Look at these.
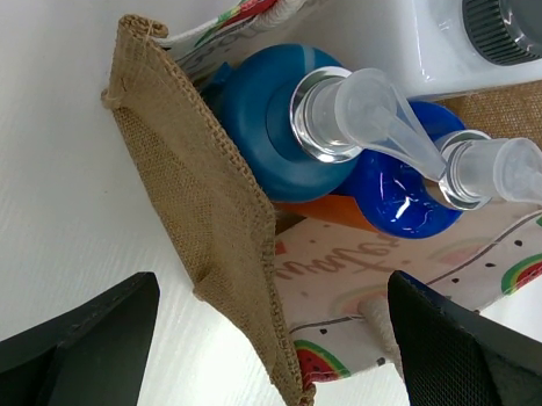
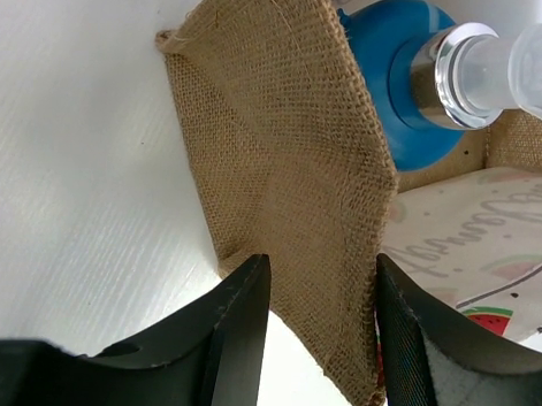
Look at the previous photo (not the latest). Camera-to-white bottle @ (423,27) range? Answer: Roughly 145 millimetres.
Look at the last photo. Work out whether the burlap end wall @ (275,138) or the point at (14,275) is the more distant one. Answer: The point at (14,275) is deeper.
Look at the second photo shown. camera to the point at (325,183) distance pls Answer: About 137 millimetres from the camera.
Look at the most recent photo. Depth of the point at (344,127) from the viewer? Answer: About 117 millimetres from the camera.
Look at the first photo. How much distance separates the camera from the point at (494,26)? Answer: The depth is 138 millimetres.
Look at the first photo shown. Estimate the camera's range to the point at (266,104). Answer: Approximately 150 millimetres.
